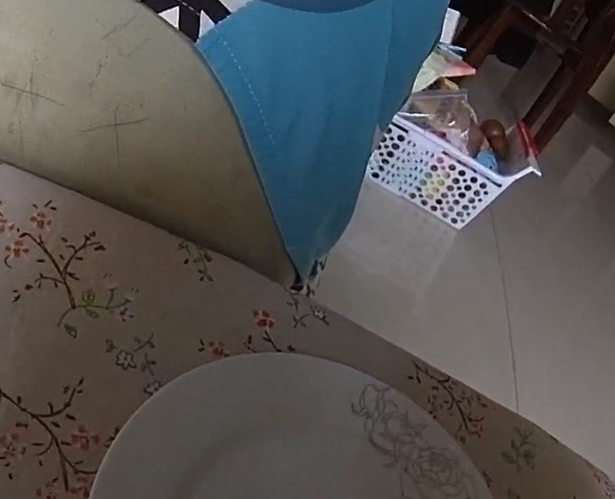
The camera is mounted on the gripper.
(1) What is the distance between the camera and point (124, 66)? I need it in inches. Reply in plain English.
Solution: In camera coordinates, point (124, 66) has a depth of 10.9 in.
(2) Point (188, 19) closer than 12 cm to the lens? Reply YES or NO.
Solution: NO
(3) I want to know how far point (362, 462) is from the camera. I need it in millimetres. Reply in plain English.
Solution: Point (362, 462) is at a depth of 276 mm.
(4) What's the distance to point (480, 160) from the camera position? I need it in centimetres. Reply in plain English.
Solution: Seen from the camera, point (480, 160) lies at a depth of 121.7 cm.
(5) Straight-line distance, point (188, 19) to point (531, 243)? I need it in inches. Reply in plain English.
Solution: In the real scene, point (188, 19) and point (531, 243) are separated by 54.4 in, point to point.
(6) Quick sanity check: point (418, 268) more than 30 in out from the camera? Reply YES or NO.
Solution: YES
